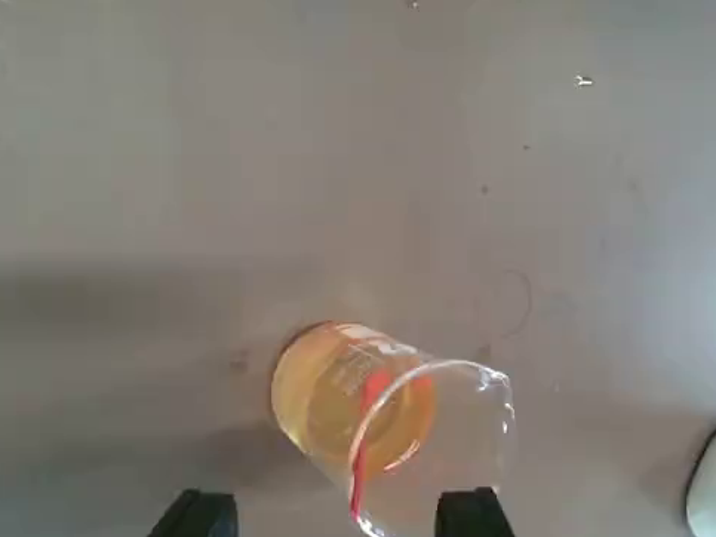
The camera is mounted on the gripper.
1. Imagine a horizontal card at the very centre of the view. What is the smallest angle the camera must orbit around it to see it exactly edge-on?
62°
